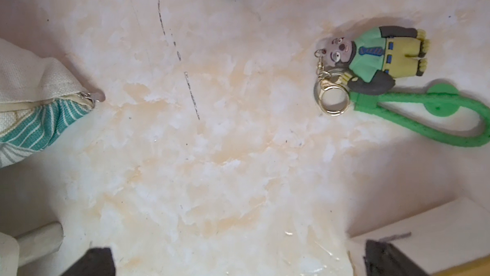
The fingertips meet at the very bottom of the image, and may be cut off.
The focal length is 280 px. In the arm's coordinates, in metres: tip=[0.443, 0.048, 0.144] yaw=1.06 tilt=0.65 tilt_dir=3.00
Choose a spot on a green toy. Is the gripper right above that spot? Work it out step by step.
Green toy: at (351, 74)
Where the gripper would land: (283, 201)
Gap right in the image ≈ 0.053 m
Gap up in the image ≈ 0.089 m
Image right, in the arm's axes = (cos(yaw), sin(yaw)) = (cos(1.06), sin(1.06)) = (0.489, 0.872)
Image up, in the arm's axes = (-sin(yaw), cos(yaw)) = (-0.872, 0.489)
Move = gap right · image right + gap up · image up = 0.053 · (0.489, 0.872) + 0.089 · (-0.872, 0.489) = (-0.052, 0.090) m
Target = tip + move = (0.443, 0.048) + (-0.052, 0.090) = (0.391, 0.138) m
Distance to move = √((-0.052)² + 0.090²) = 0.104 m
Lined up (within 0.02 m)? 0.104 ≥ 0.02, so no
